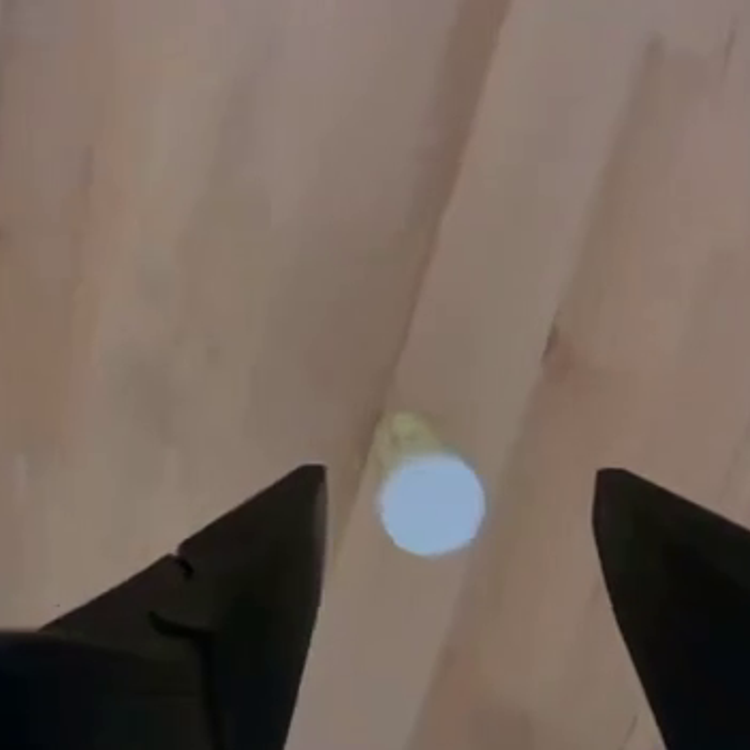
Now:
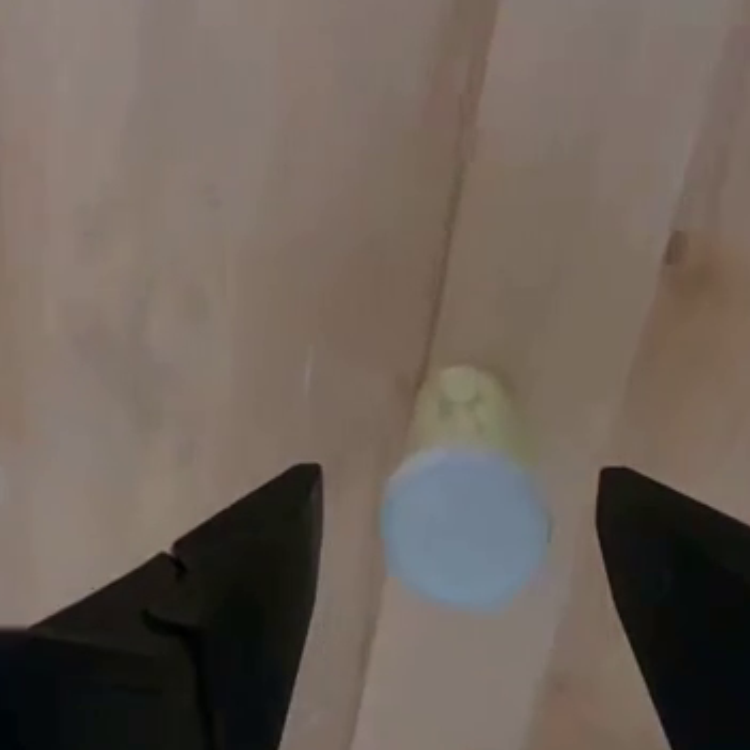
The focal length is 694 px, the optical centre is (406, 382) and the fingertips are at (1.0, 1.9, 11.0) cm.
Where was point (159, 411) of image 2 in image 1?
[170, 430]
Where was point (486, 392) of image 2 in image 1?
[422, 432]
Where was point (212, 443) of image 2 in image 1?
[209, 457]
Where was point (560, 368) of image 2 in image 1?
[473, 419]
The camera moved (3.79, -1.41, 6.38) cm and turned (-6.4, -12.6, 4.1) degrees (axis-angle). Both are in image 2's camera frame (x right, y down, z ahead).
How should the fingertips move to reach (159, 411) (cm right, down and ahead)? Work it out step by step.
Match in image 1: (170, 430)
Lens distortion: small
Without the rotation = (170, 430) rotated by (6.4, 12.6, -4.1) degrees = (332, 362)
Parallax in x = 332 - 159 = 173 px
Pixels from centre = 332 - 406 = -74 px
Depth = (focal length · move right - pixels from centre · move ahead) / parallax = (694 · 3.79 - (-74) · 6.38) / 173 = (2630.26 - (-472.12)) / 173 = 3102.38 / 173 = 17.9 cm
Right of the camera = (x - centre x) · depth / focal length = (159 - 406) · 17.9 / 694 = -6.4 cm
Down from the camera = (y - centre y) · depth / focal length = (411 - 382) · 17.9 / 694 = 0.7 cm
From the fingertips = (right, down, depth) - fingertips = (-6.4, 0.7, 17.9) - (1.0, 1.9, 11.0) = (-7.4, -1.2, 6.9) cm
Is that point where the fingertips would close? no
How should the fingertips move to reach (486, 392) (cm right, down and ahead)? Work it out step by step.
Match in image 1: (422, 432)
Lens distortion: small
Without the rotation = (422, 432) rotated by (6.4, 12.6, -4.1) degrees = (579, 348)
Parallax in x = 579 - 486 = 93 px
Pixels from centre = 579 - 406 = 173 px
Depth = (focal length · move right - pixels from centre · move ahead) / parallax = (694 · 3.79 - 173 · 6.38) / 93 = (2630.26 - 1103.74) / 93 = 1526.52 / 93 = 16.4 cm
Right of the camera = (x - centre x) · depth / focal length = (486 - 406) · 16.4 / 694 = 1.9 cm
Down from the camera = (y - centre y) · depth / focal length = (392 - 382) · 16.4 / 694 = 0.2 cm
From the fingertips = (right, down, depth) - fingertips = (1.9, 0.2, 16.4) - (1.0, 1.9, 11.0) = (0.9, -1.7, 5.4) cm
Is that point where the fingertips would close? no
